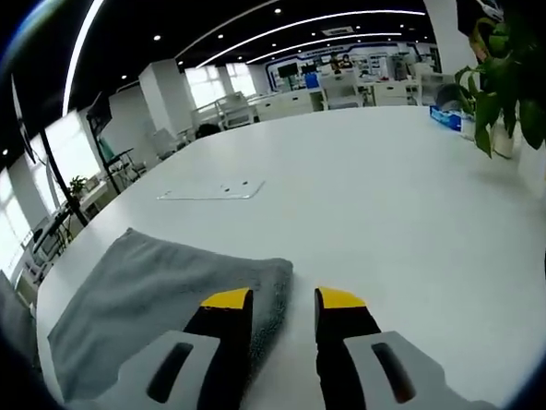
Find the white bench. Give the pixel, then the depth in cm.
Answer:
(378,182), 23.3 cm

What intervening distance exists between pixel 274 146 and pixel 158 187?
35.9 cm

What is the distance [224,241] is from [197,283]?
6.2cm

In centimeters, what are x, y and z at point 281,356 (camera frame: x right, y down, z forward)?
(0.5, 10.4, 10.5)

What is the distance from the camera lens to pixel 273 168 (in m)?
0.362

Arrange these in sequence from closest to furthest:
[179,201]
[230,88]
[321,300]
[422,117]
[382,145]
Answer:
[321,300], [382,145], [179,201], [422,117], [230,88]

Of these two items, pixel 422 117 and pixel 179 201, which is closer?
pixel 179 201

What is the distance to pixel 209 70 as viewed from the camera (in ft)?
15.987

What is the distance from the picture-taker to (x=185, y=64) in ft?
13.842

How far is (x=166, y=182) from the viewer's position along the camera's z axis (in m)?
0.521

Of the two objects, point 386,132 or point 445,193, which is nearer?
point 445,193

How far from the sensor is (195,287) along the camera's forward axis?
0.579 ft

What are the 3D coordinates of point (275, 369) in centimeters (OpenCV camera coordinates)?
(0.1, 11.1, 9.8)

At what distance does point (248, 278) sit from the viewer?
0.167 meters

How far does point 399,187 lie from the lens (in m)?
0.210

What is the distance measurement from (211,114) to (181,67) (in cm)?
336.1

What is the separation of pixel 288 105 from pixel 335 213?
8.206 ft

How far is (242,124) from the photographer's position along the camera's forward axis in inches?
105.83
